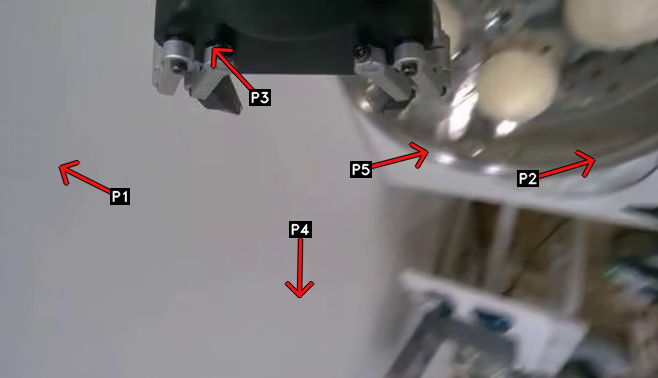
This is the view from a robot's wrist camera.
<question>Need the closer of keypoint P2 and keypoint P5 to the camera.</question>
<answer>keypoint P2</answer>
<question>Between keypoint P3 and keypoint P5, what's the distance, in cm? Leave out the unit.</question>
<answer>32.2</answer>
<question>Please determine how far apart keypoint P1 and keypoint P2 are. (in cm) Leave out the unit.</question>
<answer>51.0</answer>
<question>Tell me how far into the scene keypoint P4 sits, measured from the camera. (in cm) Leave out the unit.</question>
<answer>71.5</answer>
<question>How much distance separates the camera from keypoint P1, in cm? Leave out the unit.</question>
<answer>33.3</answer>
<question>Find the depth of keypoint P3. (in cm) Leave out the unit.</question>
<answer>14.5</answer>
